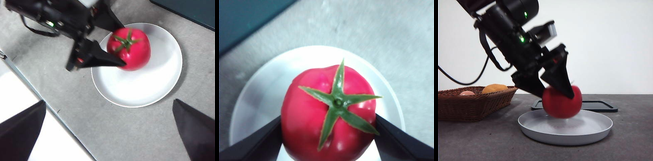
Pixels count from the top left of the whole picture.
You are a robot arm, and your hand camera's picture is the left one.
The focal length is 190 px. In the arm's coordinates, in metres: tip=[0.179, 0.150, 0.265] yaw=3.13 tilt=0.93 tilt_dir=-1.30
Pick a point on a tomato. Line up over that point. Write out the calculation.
Tomato: pixel (129, 49)
Where the gripper would land: (159, 143)
Error right in the image ≈ -0.018 m
Error up in the image ≈ 0.130 m
Image right, in the arm's axes = (cos(yaw), sin(yaw)) = (cos(3.13), sin(3.13)) = (-1.000, 0.012)
Image up, in the arm's axes = (-sin(yaw), cos(yaw)) = (-0.012, -1.000)
Move = error right × image right + error up × image up = -0.018 × (-1.000, 0.012) + 0.130 × (-0.012, -1.000) = (0.016, -0.130) m
Target = tip + move = (0.179, 0.150) + (0.016, -0.130) = (0.195, 0.020) m
Distance to move = √(0.016² + (-0.130)²) = 0.131 m
Lined up before the move (within 0.02 m)? 0.131 ≥ 0.02, so no
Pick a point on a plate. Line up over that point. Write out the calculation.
Plate: pixel (164, 73)
Where the gripper would land: (159, 143)
Error right in the image ≈ 0.026 m
Error up in the image ≈ 0.121 m
Image right, in the arm's axes = (cos(yaw), sin(yaw)) = (cos(3.13), sin(3.13)) = (-1.000, 0.012)
Image up, in the arm's axes = (-sin(yaw), cos(yaw)) = (-0.012, -1.000)
Move = error right × image right + error up × image up = 0.026 × (-1.000, 0.012) + 0.121 × (-0.012, -1.000) = (-0.027, -0.121) m
Target = tip + move = (0.179, 0.150) + (-0.027, -0.121) = (0.152, 0.029) m
Distance to move = √((-0.027)² + (-0.121)²) = 0.124 m
Lined up before the move (within 0.02 m)? 0.124 ≥ 0.02, so no
